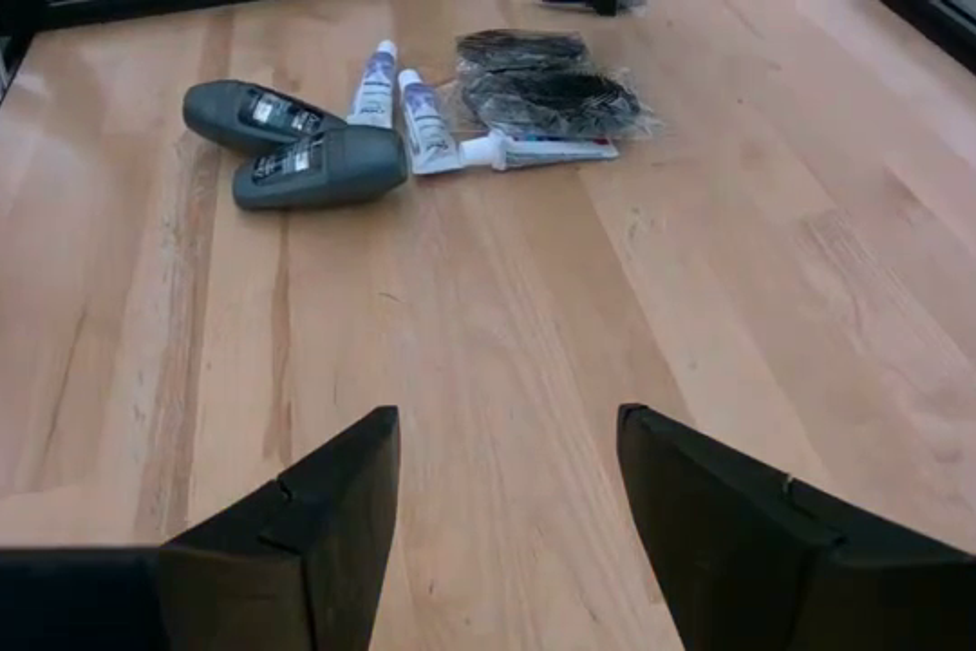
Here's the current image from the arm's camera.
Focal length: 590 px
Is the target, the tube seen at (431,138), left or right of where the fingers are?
To bring the tool in line with the tube seen at (431,138), nudge it left.
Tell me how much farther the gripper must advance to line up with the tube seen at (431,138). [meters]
The fingertips would come level with the tube seen at (431,138) after a forward move of 0.308m.
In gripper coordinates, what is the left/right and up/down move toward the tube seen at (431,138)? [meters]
Aligning the claw with the tube seen at (431,138) in the end effector's frame takes 0.025m left and 0.039m up.
